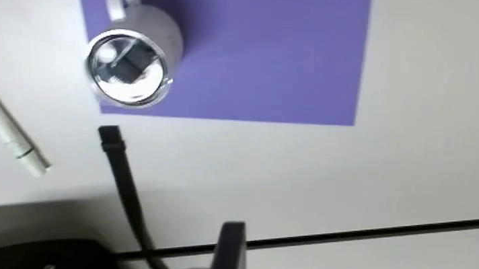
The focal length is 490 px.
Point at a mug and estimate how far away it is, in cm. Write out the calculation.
Location: (134, 55)
Edges: (114, 103), (152, 6)
Apparent size = √((152 - 114)² + (103 - 6)²) = 104 px
True size ≈ 11.5 cm
Depth = focal length · true size / apparent size = 490 · 11.5 / 104 = 54.2 cm
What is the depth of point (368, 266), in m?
0.801
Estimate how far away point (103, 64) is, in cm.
50.2
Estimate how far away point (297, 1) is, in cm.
55.7
